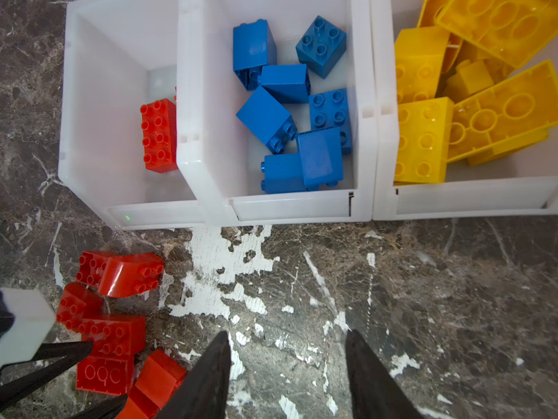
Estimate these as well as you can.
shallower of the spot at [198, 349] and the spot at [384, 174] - the spot at [384, 174]
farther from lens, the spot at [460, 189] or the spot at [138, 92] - the spot at [138, 92]
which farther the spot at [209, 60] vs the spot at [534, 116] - the spot at [209, 60]
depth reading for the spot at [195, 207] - 198 millimeters
